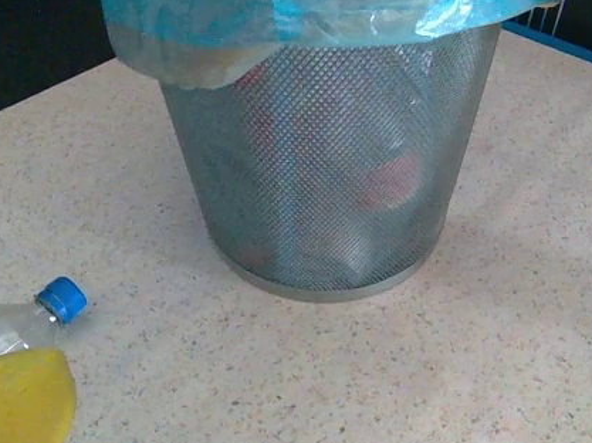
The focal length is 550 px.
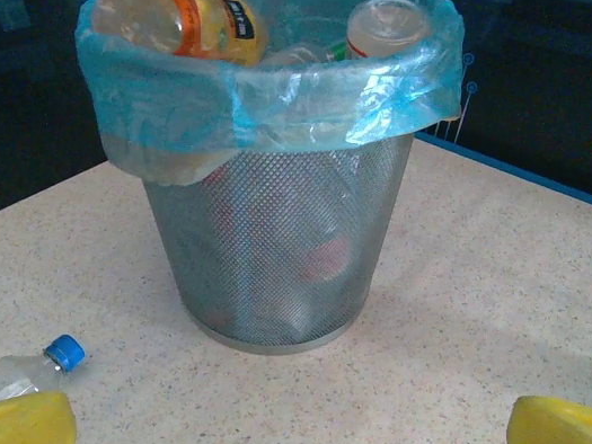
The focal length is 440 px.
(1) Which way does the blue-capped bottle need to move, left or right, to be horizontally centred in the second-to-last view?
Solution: right
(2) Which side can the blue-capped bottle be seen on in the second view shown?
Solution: left
